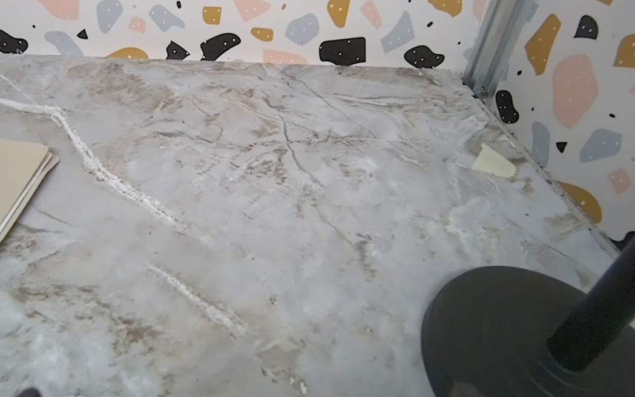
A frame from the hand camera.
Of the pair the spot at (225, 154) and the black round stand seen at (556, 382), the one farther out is the spot at (225, 154).
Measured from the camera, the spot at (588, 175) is 0.388 meters away.
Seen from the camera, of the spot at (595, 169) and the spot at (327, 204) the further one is the spot at (595, 169).
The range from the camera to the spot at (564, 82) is 0.411 meters.
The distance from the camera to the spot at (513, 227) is 0.308 meters.
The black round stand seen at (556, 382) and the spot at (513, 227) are 0.123 meters apart.
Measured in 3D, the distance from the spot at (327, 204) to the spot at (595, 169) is 0.239 meters.
